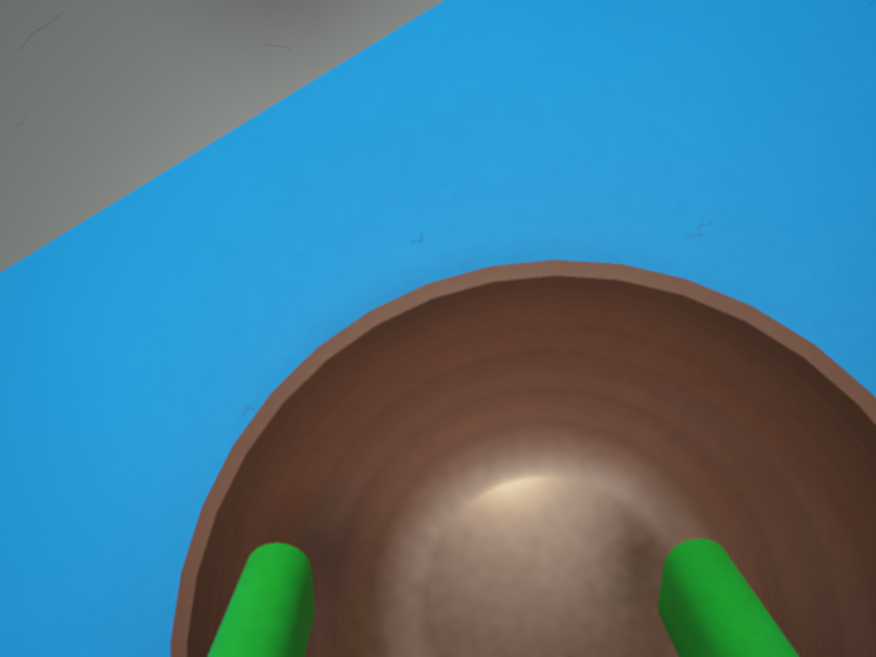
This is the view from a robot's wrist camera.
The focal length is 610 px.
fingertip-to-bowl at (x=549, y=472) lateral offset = 17 millimeters right.
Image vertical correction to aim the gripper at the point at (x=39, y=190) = Up.
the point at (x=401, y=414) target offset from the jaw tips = 16 millimeters left; 17 millimeters up; 34 millimeters forward.
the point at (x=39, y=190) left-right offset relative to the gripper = 116 millimeters left.
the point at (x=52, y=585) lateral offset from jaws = 102 millimeters left.
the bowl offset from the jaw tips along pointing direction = 33 millimeters.
